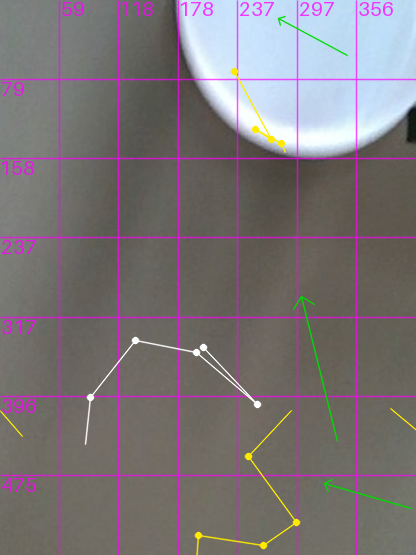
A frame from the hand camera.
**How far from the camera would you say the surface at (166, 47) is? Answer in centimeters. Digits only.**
43.6

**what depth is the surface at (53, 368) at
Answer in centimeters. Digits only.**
44.8

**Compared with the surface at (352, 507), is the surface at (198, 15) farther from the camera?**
nope

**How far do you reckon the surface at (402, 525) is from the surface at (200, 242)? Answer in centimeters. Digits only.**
28.2

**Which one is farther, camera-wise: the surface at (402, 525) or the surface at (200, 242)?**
surface at (402, 525)

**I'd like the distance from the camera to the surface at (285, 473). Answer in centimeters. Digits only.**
51.1

